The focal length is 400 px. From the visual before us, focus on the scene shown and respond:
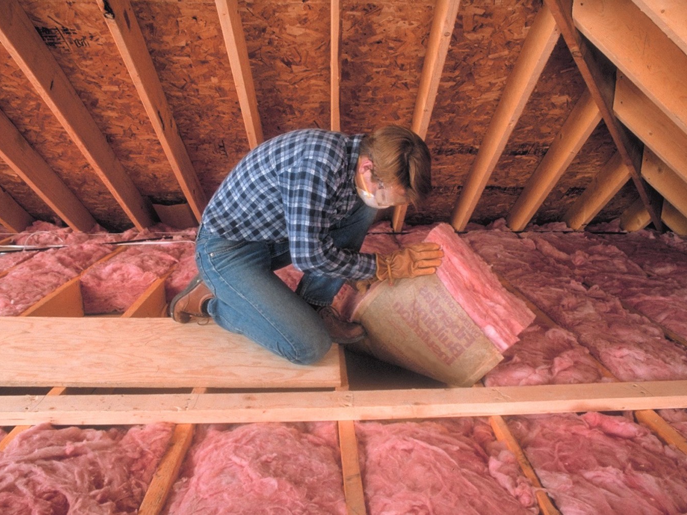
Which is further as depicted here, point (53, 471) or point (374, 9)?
point (374, 9)

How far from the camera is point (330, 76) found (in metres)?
2.38

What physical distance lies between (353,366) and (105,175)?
2.12m

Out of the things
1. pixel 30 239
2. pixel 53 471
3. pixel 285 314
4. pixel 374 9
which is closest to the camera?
pixel 53 471

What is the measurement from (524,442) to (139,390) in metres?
1.90

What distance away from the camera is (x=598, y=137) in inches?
111

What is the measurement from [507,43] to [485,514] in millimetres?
2266

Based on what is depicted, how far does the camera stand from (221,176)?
10.2 ft

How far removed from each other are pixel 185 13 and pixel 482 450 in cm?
251

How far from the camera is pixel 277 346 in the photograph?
5.82ft

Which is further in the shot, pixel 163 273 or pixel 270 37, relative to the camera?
pixel 163 273

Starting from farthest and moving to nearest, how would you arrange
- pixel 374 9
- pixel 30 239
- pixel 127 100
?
pixel 30 239, pixel 127 100, pixel 374 9

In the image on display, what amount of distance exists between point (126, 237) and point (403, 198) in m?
2.66

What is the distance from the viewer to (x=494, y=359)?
1.63m

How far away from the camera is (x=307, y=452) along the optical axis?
1.41 meters

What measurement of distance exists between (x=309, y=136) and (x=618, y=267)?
255cm

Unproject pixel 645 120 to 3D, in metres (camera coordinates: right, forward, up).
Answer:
(1.64, 2.19, 0.74)

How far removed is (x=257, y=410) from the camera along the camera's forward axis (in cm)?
152

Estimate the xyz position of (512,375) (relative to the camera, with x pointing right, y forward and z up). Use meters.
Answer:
(0.76, 1.80, -0.53)

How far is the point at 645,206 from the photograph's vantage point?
3.20 meters

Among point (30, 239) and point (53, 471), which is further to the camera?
point (30, 239)

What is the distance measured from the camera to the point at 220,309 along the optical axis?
6.32 feet

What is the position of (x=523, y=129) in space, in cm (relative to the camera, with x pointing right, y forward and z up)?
(123, 275, 88)
